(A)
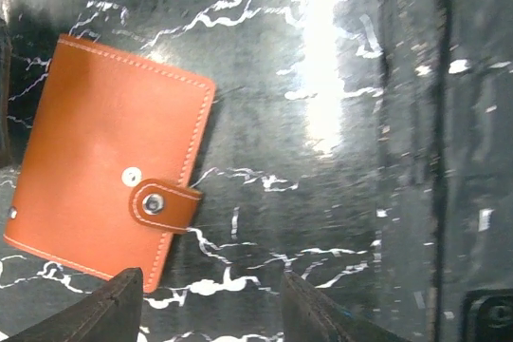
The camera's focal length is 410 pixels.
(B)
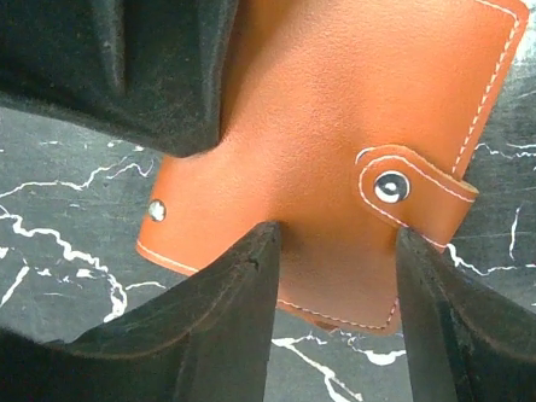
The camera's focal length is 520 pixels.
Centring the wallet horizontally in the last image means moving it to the left.
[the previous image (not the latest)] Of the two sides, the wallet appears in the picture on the left.
